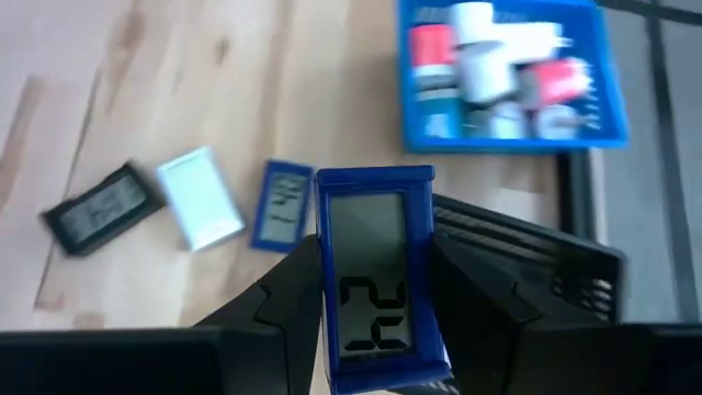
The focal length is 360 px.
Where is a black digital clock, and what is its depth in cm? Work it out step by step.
Pixel: (93, 217)
Endpoints: (90, 190), (118, 235)
Size in the image = √((118 − 90)² + (235 − 190)²) = 53 px
Physical size ≈ 3.4 cm
Depth = focal length × physical size / size in the image = 360 × 3.4 / 53 = 23.1 cm
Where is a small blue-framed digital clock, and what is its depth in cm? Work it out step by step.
Pixel: (281, 212)
Endpoints: (275, 250), (290, 162)
Size in the image = √((290 − 275)² + (250 − 162)²) = 89 px
Physical size ≈ 6.1 cm
Depth = focal length × physical size / size in the image = 360 × 6.1 / 89 = 24.7 cm
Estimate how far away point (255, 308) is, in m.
0.065
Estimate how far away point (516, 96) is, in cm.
26.1
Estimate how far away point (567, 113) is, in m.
0.254
